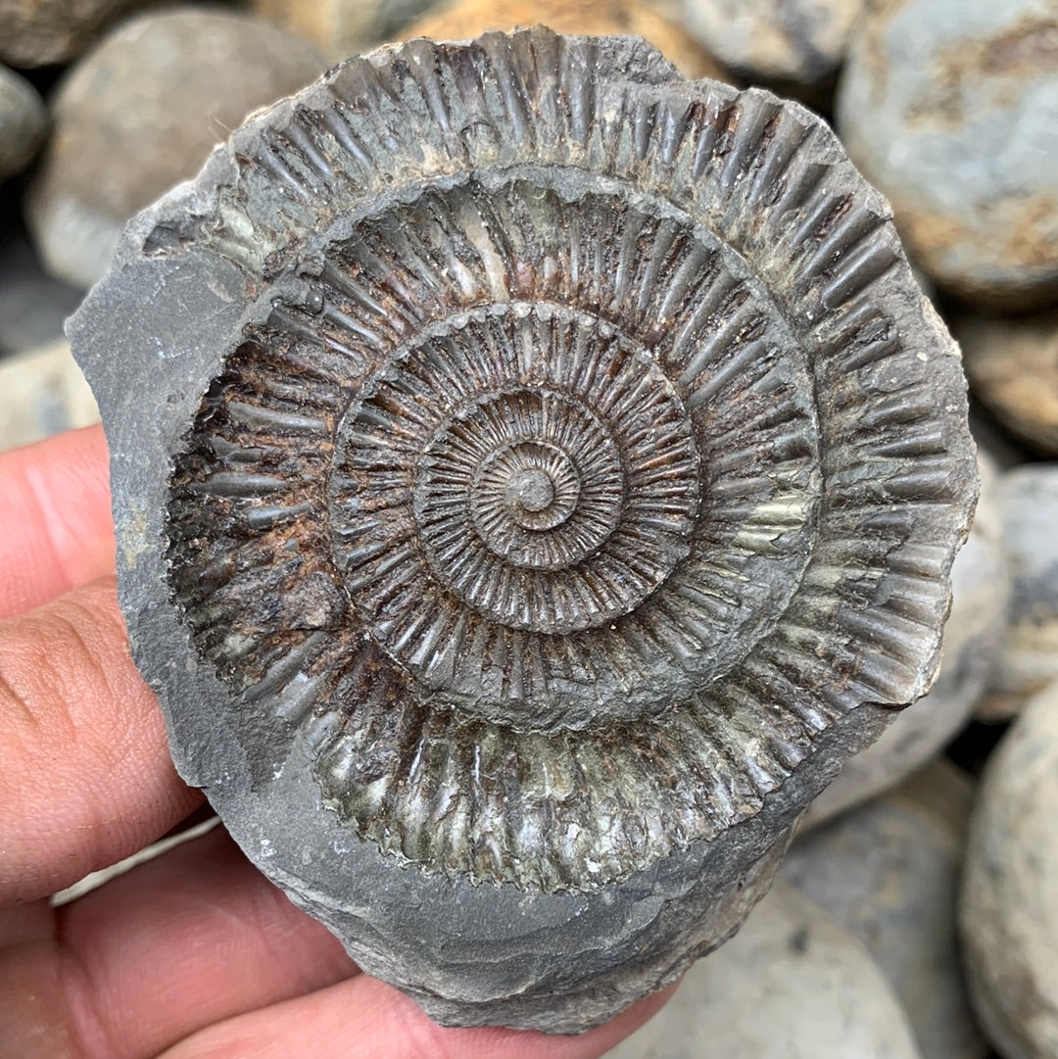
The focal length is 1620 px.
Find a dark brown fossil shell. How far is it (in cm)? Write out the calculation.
Position in the image: (525, 505)
Edges: (518, 37), (540, 1023)
Size in the image = sqrt((540 - 518)^2 + (1023 - 37)^2) = 986 px
Physical size ≈ 8.3 cm
Depth = focal length * physical size / size in the image = 1620 * 8.3 / 986 = 13.6 cm
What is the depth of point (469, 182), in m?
0.133
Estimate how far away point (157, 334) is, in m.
0.138
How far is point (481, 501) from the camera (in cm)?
13.3
